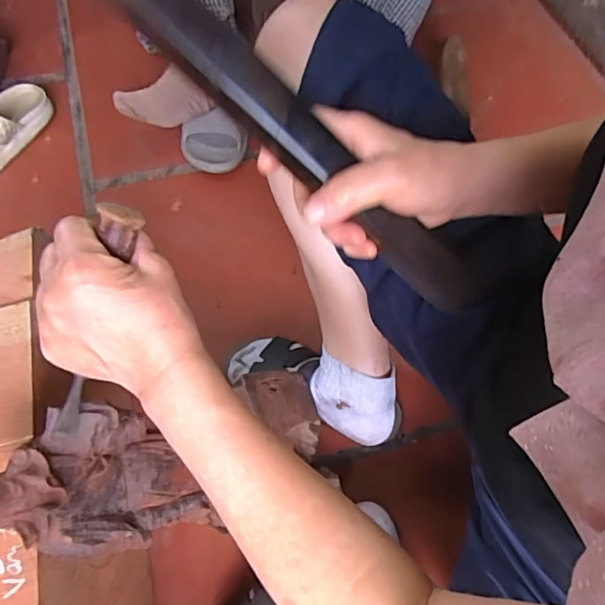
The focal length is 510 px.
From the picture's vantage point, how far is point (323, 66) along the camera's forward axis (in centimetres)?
40.6

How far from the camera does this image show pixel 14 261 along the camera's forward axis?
0.498 meters

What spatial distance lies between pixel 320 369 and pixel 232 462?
12.23 inches

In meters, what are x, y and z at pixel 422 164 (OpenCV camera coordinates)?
(0.070, -0.079, 0.306)

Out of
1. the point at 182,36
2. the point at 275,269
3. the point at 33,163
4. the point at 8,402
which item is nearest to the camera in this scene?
the point at 182,36

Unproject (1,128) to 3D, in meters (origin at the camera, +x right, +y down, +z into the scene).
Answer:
(-0.450, -0.254, 0.816)

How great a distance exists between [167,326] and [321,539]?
14.7cm

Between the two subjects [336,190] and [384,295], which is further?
[384,295]

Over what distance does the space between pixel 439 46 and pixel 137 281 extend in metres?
0.897

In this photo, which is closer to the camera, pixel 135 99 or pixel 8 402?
pixel 8 402

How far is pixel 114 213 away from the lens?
301 mm

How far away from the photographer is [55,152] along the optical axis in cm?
88.5

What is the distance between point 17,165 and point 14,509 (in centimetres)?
66.8

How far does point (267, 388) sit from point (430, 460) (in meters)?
0.245

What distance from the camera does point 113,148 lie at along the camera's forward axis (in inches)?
36.56

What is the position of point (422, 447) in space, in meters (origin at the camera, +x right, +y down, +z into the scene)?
(0.152, 0.185, 0.627)

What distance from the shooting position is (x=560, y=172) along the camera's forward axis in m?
0.327

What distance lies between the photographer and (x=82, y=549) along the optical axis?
345mm

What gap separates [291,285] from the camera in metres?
0.743

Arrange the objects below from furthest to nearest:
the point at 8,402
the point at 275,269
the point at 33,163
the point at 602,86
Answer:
1. the point at 602,86
2. the point at 33,163
3. the point at 275,269
4. the point at 8,402

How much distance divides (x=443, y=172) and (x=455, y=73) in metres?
0.716

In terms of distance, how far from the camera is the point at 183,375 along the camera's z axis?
28.9cm

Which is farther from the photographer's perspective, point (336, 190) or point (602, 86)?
point (602, 86)
